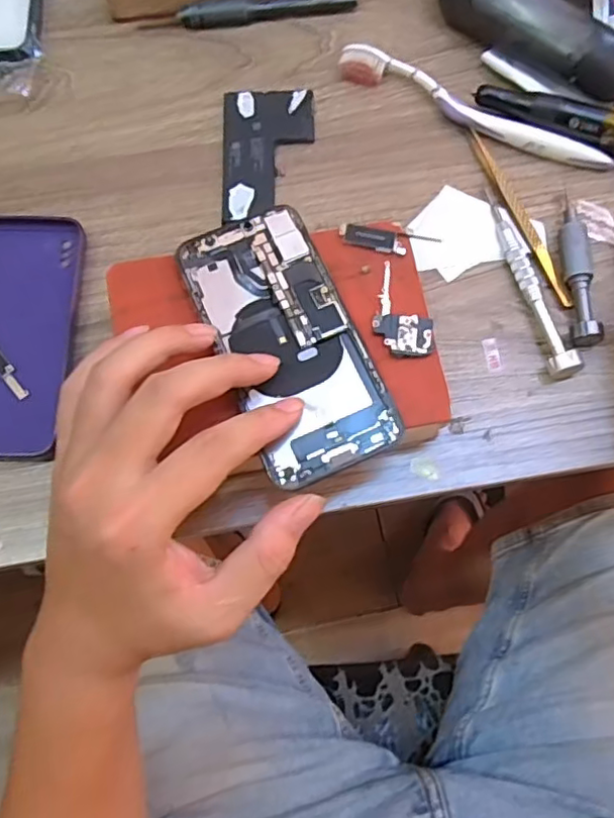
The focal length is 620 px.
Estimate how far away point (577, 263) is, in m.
0.351
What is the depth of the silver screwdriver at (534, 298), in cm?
35.5
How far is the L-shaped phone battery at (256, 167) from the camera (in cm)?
38.8
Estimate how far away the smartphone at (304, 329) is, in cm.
30.8
